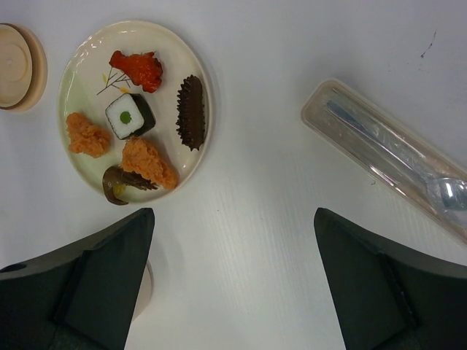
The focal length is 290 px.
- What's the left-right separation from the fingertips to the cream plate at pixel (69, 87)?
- left 207mm
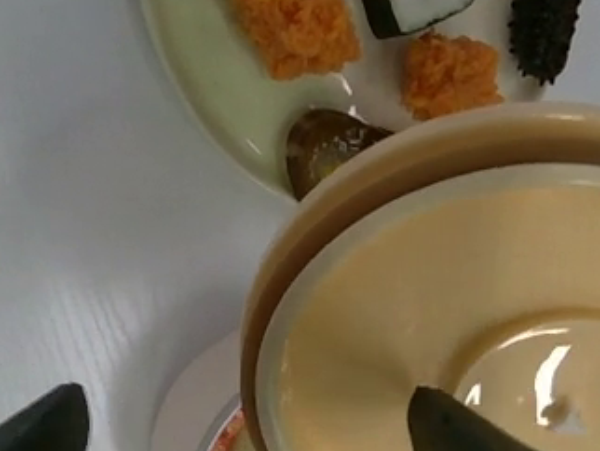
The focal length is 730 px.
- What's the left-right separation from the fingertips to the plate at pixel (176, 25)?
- left 32mm
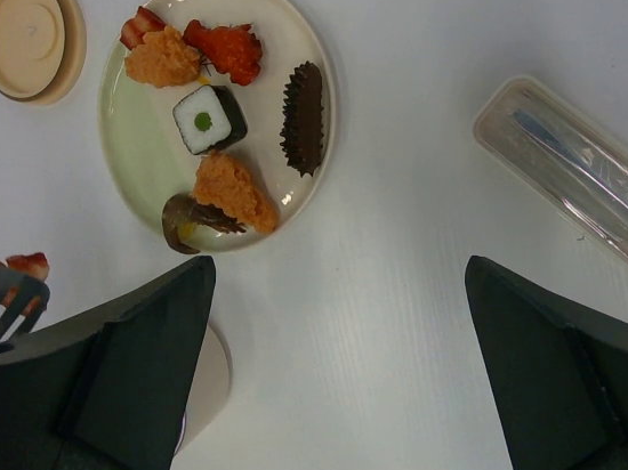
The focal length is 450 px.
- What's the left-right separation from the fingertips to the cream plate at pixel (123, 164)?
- left 183mm
